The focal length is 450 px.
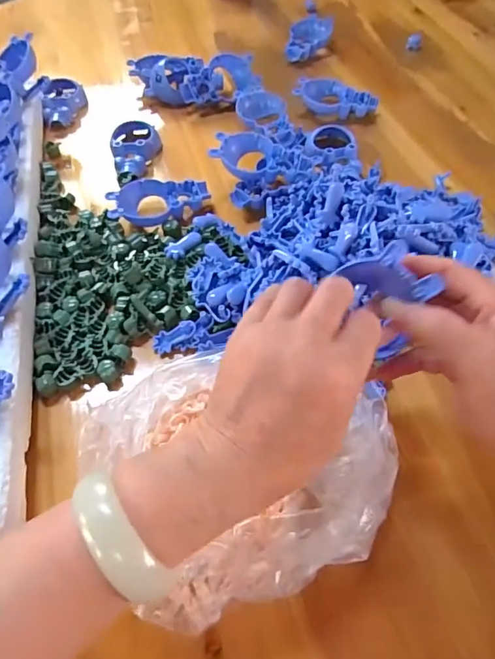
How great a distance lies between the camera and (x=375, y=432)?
0.983 ft

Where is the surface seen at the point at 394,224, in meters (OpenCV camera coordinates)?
(0.119, -0.086, 0.367)

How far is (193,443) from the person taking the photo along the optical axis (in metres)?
0.22

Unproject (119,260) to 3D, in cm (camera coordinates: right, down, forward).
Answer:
(-12.1, -6.5, 42.4)

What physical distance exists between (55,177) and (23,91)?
0.412 feet

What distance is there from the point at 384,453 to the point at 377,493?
0.03 metres

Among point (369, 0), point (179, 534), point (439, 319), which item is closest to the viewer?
point (179, 534)

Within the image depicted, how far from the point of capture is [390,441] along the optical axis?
0.31 meters

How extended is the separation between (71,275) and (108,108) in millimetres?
356

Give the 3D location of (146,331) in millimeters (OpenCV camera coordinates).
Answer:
(-86, 2, 384)

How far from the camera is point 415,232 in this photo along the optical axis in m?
0.36

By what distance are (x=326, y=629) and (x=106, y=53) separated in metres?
0.78

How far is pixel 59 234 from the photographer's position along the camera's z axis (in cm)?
44.4

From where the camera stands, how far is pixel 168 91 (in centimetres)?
59.8

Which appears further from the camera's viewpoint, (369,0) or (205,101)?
(369,0)

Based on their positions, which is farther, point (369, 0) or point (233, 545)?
point (369, 0)

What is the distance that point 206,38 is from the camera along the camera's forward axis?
711 millimetres

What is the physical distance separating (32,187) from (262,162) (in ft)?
0.78

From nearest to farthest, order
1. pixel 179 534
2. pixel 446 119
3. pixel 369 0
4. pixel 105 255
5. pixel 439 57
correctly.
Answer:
pixel 179 534 < pixel 105 255 < pixel 446 119 < pixel 439 57 < pixel 369 0

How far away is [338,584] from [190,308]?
23.0 centimetres

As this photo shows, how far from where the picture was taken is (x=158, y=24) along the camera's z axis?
29.13 inches

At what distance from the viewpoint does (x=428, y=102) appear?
1.924 feet

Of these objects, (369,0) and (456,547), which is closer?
(456,547)
